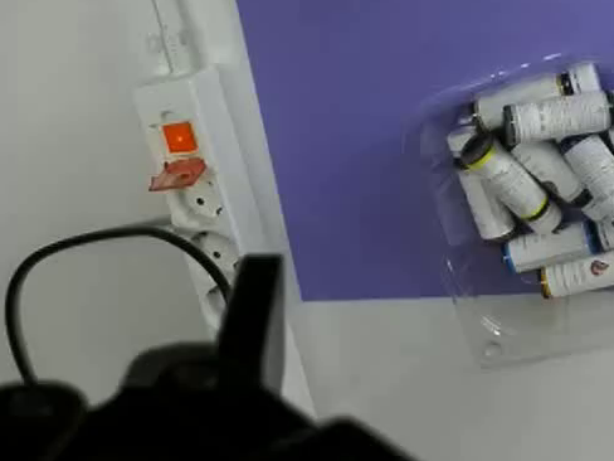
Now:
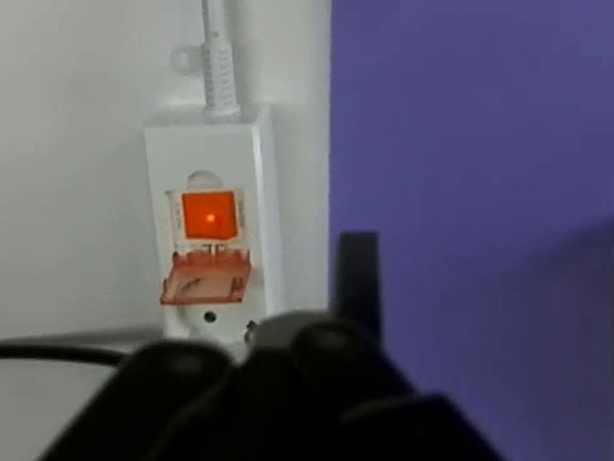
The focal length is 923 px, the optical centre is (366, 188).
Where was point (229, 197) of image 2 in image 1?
[188, 124]
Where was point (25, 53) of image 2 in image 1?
[74, 53]
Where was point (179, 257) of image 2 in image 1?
[168, 164]
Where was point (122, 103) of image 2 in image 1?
[131, 76]
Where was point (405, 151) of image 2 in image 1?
[300, 83]
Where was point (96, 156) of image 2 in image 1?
[124, 110]
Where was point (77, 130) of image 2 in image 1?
[110, 95]
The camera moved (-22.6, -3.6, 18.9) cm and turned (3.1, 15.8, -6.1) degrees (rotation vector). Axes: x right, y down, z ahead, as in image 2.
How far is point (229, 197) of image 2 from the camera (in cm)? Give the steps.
In image 1: (188, 124)
Lens distortion: small
Without the rotation = (188, 124) rotated by (-3.1, -15.8, 6.1) degrees = (-91, 136)
Disparity in x = -91 - 229 = -320 px
Pixels from centre = -91 - 366 = -457 px
Depth = (focal length × move right - pixels from centre × move ahead) / disparity = (923 × (-22.6) - (-457) × 18.9) / (-320) = (-20859.8 - (-8637.3)) / (-320) = -12222.5 / (-320) = 38.2 cm
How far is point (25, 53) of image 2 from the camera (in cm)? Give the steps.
In image 1: (74, 53)
Lens distortion: small
Without the rotation = (74, 53) rotated by (-3.1, -15.8, 6.1) degrees = (-221, 40)
Disparity in x = -221 - 25 = -246 px
Pixels from centre = -221 - 366 = -587 px
Depth = (focal length × move right - pixels from centre × move ahead) / disparity = (923 × (-22.6) - (-587) × 18.9) / (-246) = (-20859.8 - (-11094.3)) / (-246) = -9765.5 / (-246) = 39.7 cm
